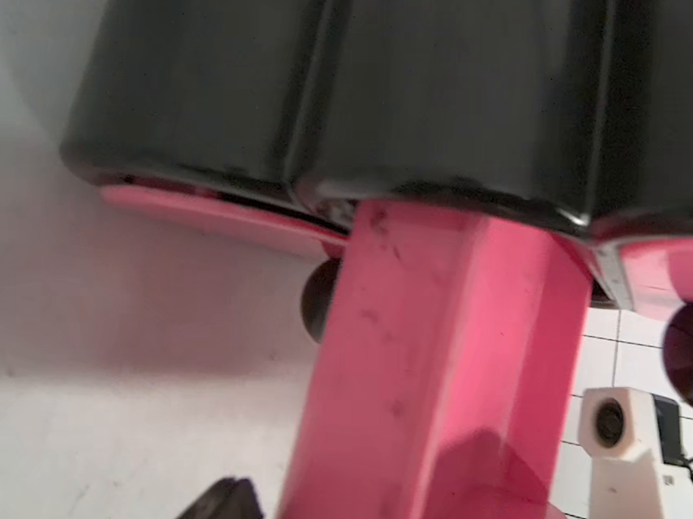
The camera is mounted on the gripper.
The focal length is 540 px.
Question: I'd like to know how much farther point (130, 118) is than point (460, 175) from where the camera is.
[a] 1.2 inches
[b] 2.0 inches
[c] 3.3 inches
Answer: [a]

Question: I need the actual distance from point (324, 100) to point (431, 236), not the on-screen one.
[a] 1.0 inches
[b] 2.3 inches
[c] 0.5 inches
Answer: [a]

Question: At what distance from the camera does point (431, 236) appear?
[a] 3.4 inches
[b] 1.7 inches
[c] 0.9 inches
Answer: [a]

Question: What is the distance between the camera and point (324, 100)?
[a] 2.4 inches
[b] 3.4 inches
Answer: [b]

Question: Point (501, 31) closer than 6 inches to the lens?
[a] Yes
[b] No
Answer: [a]

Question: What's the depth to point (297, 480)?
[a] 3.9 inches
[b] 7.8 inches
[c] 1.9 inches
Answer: [a]

